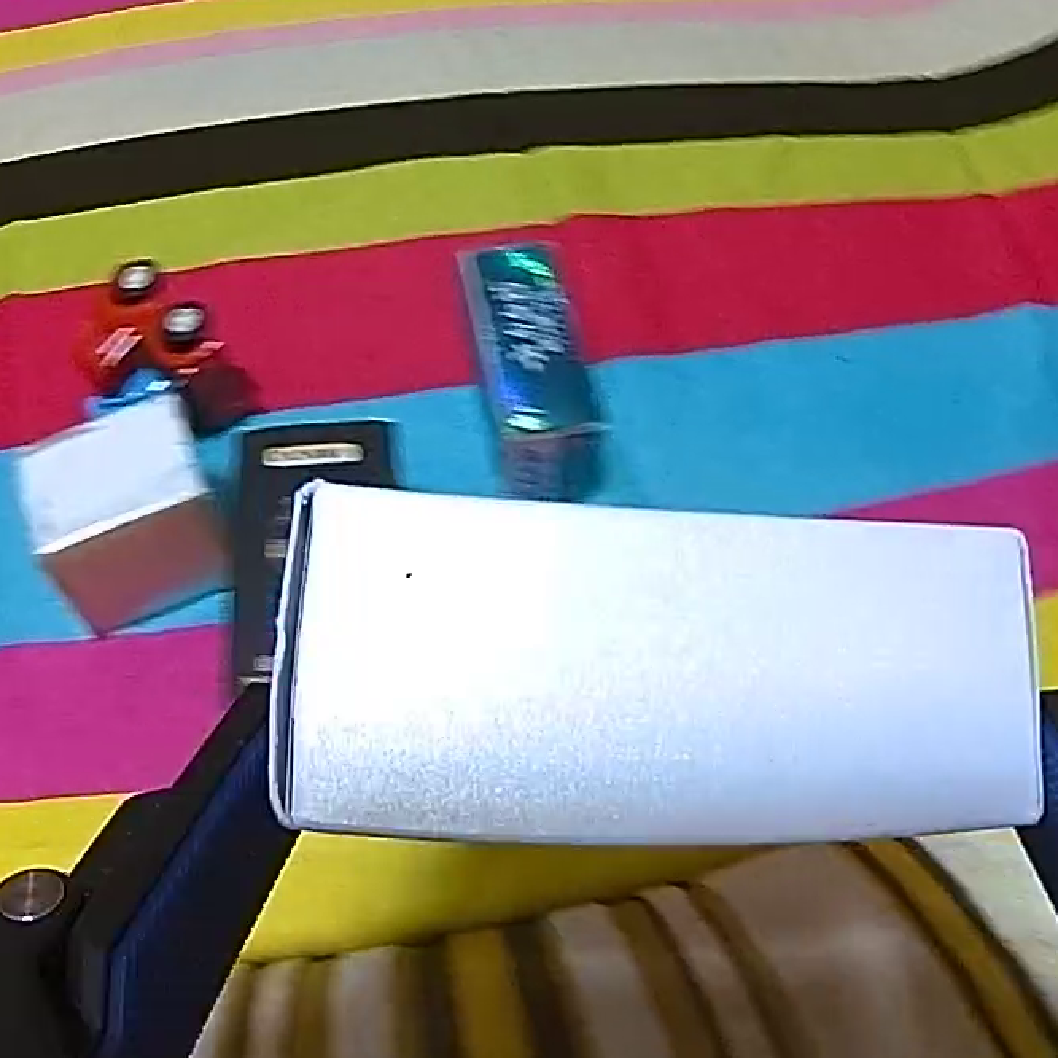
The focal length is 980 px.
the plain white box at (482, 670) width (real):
1.3in.
